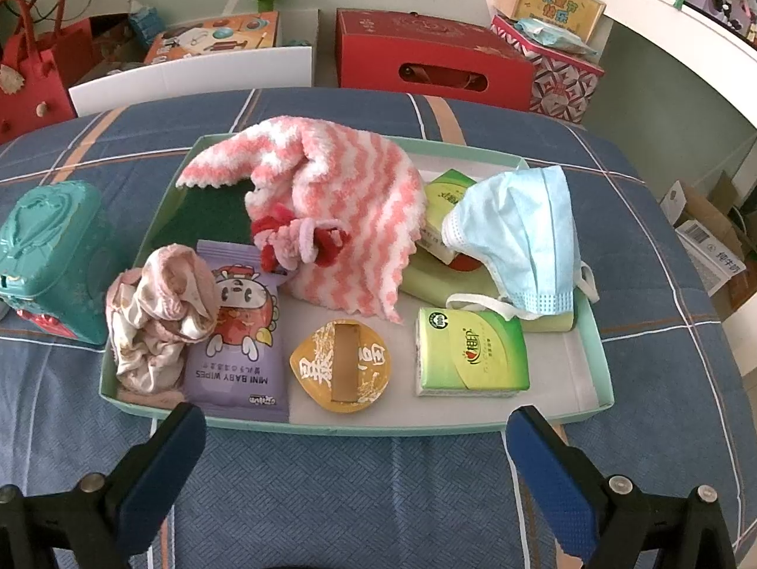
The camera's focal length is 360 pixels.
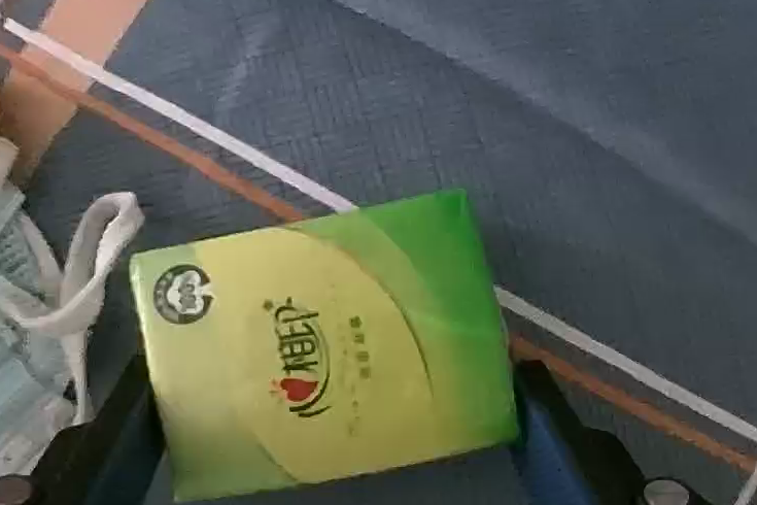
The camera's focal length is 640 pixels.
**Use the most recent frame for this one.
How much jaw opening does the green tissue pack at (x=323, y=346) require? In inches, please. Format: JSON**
{"answer_in": 2.5}

